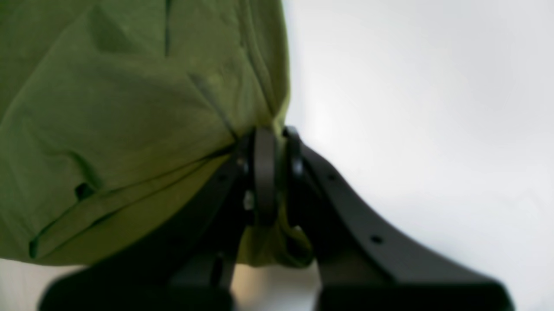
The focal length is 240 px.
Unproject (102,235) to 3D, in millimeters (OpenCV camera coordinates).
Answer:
(-104, 48, 140)

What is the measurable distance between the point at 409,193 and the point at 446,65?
2.41 inches

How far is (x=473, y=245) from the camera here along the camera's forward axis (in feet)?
0.36

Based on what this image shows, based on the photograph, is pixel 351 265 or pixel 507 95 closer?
pixel 351 265

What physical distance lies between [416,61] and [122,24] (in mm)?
154

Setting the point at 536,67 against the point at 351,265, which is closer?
the point at 351,265

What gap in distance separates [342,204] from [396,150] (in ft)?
0.20

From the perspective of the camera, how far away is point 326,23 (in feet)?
0.40

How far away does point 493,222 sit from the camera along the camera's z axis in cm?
10.7

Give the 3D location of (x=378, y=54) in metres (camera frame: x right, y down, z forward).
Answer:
(0.049, -0.049, 0.115)

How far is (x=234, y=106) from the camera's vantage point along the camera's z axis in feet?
0.40

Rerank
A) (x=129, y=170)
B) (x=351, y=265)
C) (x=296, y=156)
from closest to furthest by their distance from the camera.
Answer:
(x=351, y=265)
(x=296, y=156)
(x=129, y=170)

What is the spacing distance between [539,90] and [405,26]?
2.49 inches

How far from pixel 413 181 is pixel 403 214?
17 mm

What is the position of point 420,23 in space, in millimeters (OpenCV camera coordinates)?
(67, -62, 110)

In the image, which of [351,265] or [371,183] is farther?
[371,183]

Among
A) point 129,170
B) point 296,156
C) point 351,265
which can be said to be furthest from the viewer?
point 129,170

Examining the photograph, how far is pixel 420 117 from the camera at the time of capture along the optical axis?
112mm

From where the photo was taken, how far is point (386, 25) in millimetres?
113

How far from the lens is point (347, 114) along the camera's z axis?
0.12 metres

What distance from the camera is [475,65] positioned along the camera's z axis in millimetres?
105

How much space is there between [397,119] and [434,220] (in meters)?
0.05

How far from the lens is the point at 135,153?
0.13 m
